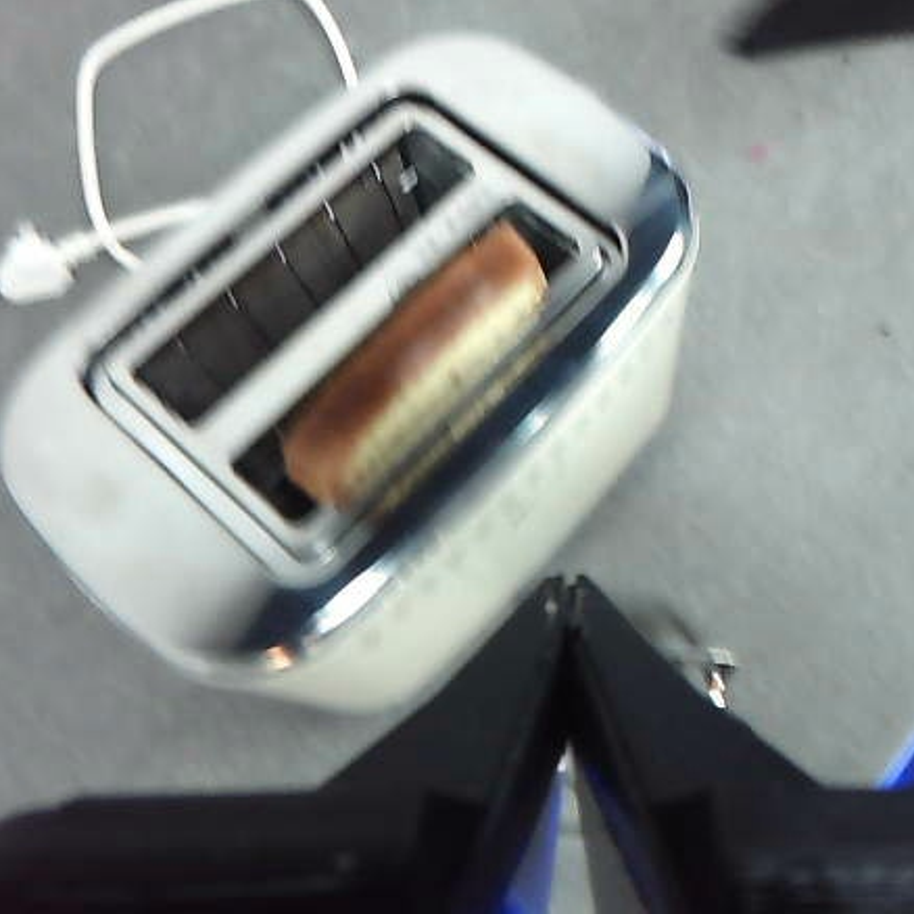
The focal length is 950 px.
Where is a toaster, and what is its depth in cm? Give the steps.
Location: (145, 418)
Endpoints: (127, 628), (632, 124)
Size in pixels = sqrt((632 - 127)^2 + (628 - 124)^2) = 713 px
Real size ≈ 24.6 cm
Depth = focal length * real size / size in pixels = 950 * 24.6 / 713 = 32.8 cm
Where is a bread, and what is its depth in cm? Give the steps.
Location: (451, 330)
Endpoints: (299, 484), (533, 251)
Size in pixels = sqrt((533 - 299)^2 + (484 - 251)^2) = 330 px
Real size ≈ 10.5 cm
Depth = focal length * real size / size in pixels = 950 * 10.5 / 330 = 30.2 cm
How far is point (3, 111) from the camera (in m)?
0.61
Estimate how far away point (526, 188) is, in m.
0.35
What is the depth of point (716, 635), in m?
0.47
